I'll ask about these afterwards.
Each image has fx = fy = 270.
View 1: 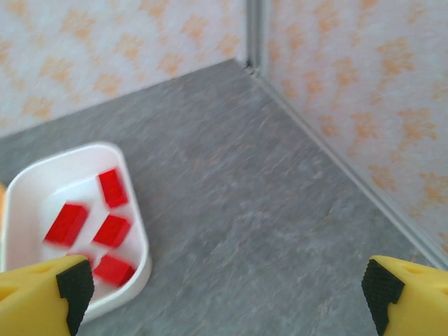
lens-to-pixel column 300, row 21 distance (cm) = 49.3
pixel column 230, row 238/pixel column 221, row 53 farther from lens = pixel column 221, row 53
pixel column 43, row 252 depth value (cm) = 38.5
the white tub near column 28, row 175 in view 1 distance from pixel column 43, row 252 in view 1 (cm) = 11.8
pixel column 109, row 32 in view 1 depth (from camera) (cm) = 51.4
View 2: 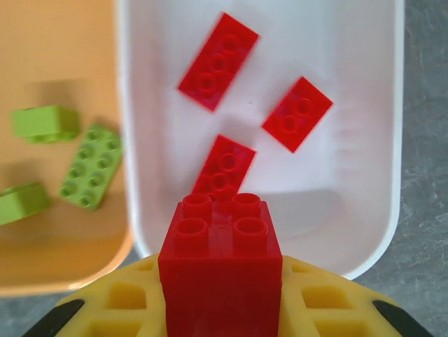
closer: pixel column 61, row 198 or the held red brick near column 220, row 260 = held red brick near column 220, row 260
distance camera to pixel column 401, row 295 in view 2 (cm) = 23.8
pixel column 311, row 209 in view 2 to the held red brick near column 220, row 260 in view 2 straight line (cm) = 17.8
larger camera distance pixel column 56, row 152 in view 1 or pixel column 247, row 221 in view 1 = pixel column 56, row 152 in view 1
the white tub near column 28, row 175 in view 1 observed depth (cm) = 40.7
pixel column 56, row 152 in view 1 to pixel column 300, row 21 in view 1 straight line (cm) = 51.7
